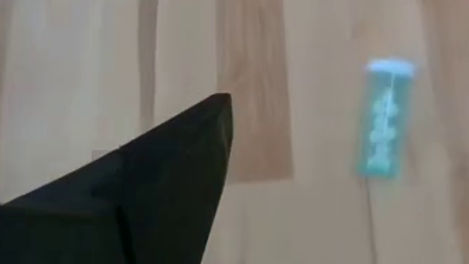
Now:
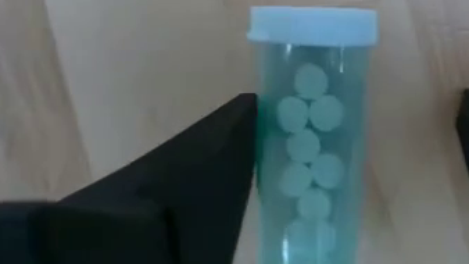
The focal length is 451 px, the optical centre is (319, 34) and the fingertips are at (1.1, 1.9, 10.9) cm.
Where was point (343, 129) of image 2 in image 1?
[398, 117]
